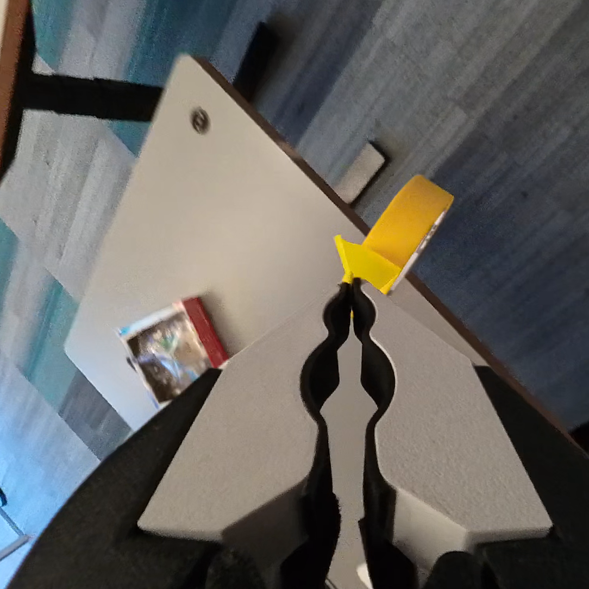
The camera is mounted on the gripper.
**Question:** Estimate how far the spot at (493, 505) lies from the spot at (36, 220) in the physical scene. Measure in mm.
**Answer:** 2656 millimetres

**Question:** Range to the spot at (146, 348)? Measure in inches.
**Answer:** 34.8 inches

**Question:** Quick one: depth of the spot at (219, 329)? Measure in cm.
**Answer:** 81.2 centimetres

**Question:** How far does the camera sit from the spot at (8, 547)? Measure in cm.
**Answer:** 371.3 centimetres

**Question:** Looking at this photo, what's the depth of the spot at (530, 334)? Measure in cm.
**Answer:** 120.2 centimetres

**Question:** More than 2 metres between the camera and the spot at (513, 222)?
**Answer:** no

